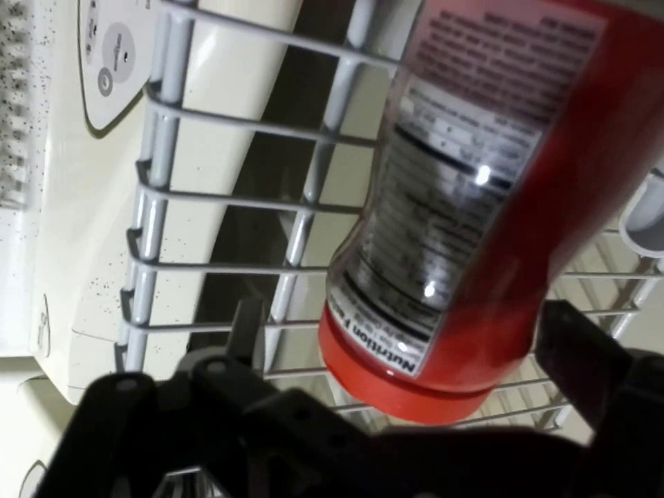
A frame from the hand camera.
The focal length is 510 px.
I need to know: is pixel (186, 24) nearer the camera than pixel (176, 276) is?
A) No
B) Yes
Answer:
B
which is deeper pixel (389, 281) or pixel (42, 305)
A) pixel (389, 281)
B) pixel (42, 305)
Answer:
B
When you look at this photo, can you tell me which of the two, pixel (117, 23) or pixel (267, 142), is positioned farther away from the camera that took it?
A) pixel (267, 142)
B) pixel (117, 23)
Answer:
A
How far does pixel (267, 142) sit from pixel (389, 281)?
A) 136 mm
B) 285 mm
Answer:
B
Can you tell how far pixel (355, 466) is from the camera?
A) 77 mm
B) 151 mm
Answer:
A
